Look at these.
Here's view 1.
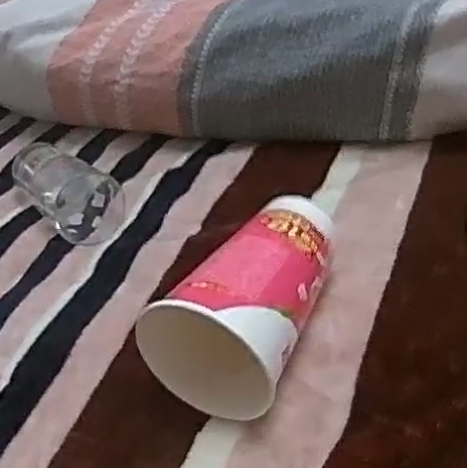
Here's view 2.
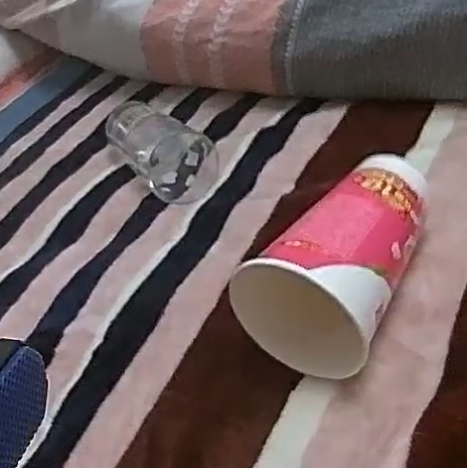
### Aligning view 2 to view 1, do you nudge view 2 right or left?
left

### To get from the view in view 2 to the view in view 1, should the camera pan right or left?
right

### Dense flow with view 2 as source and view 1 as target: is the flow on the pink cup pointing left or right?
left

